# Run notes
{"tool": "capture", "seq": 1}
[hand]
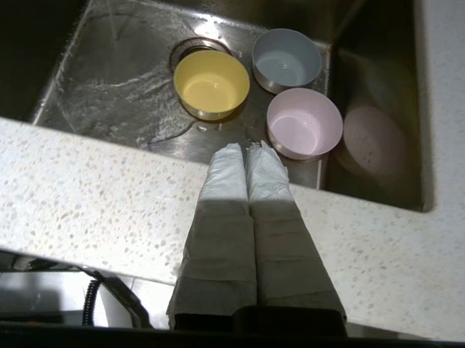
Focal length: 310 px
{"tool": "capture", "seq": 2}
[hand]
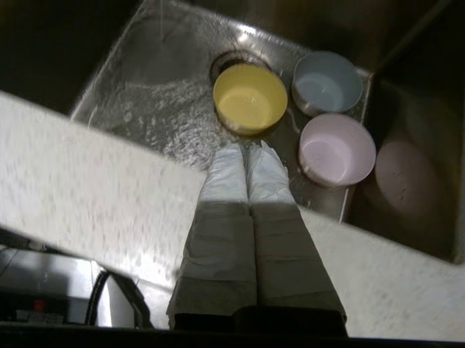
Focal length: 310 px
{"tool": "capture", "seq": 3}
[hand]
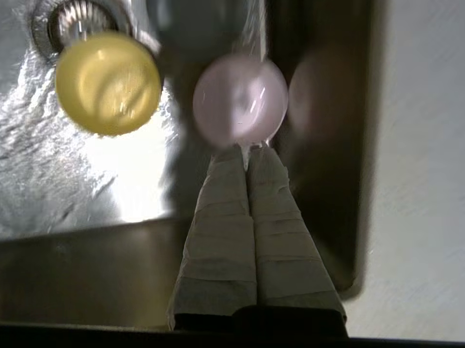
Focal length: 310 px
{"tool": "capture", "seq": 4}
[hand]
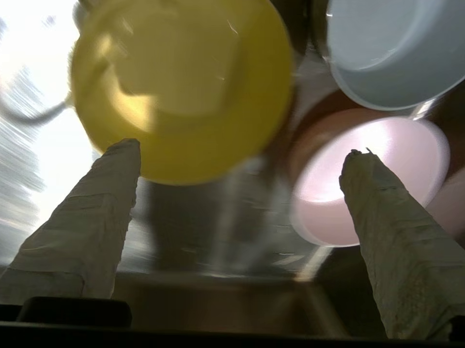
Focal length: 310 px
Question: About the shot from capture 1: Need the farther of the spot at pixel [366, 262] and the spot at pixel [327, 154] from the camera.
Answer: the spot at pixel [327, 154]

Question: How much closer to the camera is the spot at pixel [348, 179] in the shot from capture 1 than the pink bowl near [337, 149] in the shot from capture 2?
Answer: 2.9 inches

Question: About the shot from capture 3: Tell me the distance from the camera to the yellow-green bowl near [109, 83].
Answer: 13.9 inches

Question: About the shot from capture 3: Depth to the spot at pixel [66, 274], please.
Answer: 14.6 inches

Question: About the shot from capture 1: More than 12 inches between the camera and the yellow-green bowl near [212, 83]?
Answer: yes

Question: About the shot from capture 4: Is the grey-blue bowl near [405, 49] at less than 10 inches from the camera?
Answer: yes

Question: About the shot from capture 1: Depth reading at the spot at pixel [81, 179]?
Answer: 8.7 inches

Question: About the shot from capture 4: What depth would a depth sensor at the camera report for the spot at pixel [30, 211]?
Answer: 8.5 inches

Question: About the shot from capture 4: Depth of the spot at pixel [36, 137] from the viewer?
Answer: 7.5 inches

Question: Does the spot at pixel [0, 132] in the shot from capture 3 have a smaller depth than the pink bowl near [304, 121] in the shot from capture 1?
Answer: yes

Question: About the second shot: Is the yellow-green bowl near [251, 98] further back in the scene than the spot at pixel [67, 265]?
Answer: no

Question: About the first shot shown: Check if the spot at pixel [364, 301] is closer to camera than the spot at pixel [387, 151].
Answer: yes

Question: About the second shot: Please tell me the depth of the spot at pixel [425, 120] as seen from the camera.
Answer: 15.1 inches

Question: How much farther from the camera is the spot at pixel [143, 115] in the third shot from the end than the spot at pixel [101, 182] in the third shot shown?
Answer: 3.2 inches

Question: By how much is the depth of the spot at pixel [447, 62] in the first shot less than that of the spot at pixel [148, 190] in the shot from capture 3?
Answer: 3.4 inches

